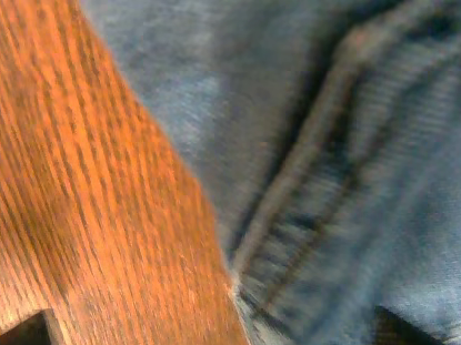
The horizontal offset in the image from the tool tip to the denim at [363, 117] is 0.041 meters to the right.
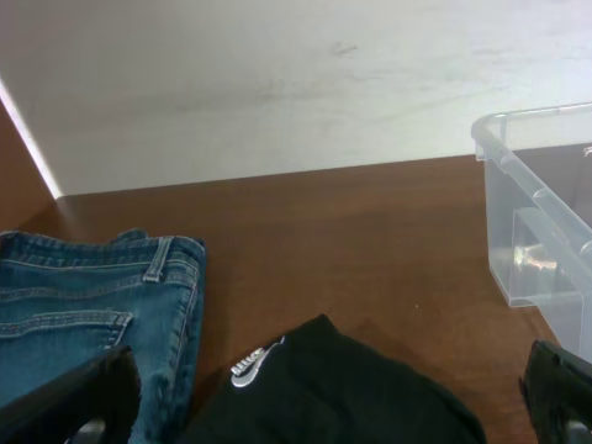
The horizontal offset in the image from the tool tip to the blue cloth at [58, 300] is 0.240 meters to the left.
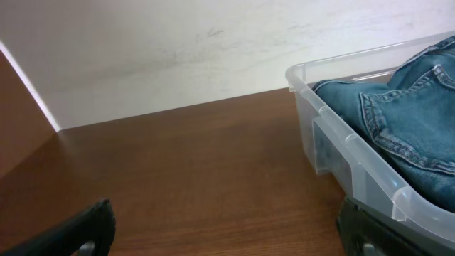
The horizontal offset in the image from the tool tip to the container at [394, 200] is 0.095 meters to the right.
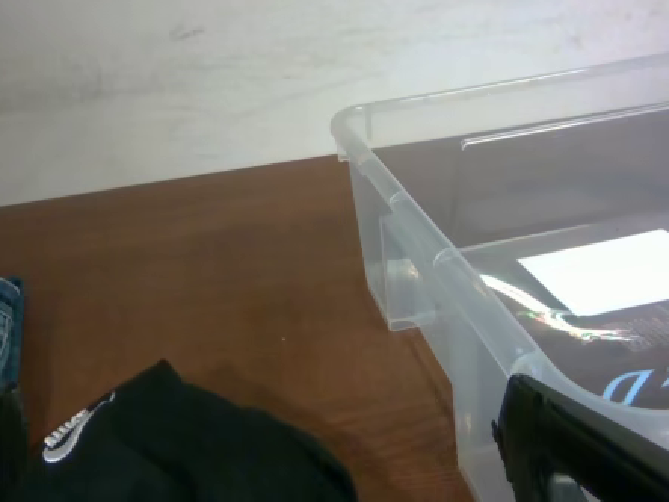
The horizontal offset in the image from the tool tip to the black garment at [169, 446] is 0.047 meters to the left.
